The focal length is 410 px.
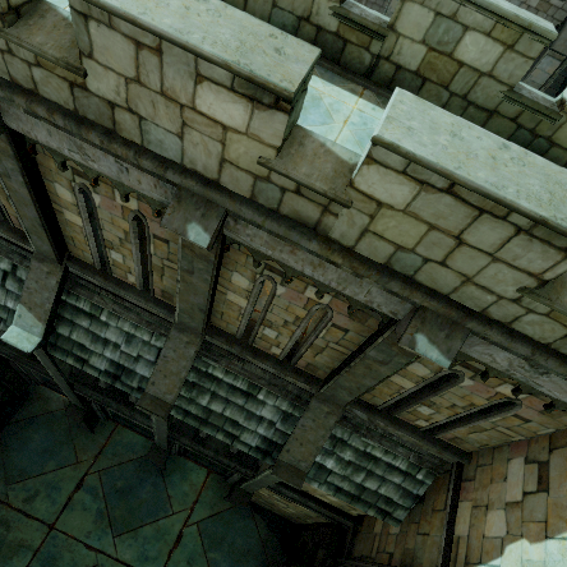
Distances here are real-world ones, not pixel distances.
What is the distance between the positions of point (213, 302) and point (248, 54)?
15.4 ft

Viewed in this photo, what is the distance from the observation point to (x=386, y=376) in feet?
21.6

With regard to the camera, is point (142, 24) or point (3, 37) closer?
point (142, 24)

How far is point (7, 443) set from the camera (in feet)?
50.4

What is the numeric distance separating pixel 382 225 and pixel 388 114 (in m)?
1.10

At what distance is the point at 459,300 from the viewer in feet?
15.3

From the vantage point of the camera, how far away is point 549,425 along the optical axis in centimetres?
637

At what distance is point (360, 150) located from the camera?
5755mm

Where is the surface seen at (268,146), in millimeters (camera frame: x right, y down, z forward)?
(-149, -1350, 4053)

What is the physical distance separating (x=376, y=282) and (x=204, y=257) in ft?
8.31

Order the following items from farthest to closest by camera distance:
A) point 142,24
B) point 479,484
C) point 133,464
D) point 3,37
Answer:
point 133,464 > point 479,484 > point 3,37 > point 142,24

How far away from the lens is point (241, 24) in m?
3.66

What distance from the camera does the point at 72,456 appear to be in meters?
15.7

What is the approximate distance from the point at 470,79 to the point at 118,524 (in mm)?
17315

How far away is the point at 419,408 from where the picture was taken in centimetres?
757

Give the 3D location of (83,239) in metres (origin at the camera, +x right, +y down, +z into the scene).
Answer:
(-3.74, -0.82, 7.61)

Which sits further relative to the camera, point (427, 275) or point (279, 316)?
point (279, 316)

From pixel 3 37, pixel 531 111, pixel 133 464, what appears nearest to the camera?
pixel 3 37

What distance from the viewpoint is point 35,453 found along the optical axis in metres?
15.4

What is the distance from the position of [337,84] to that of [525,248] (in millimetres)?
4046

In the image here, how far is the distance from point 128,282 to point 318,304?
4.27m

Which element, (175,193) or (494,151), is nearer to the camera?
(494,151)

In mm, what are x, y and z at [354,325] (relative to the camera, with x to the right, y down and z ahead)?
(1085, 644, 6297)
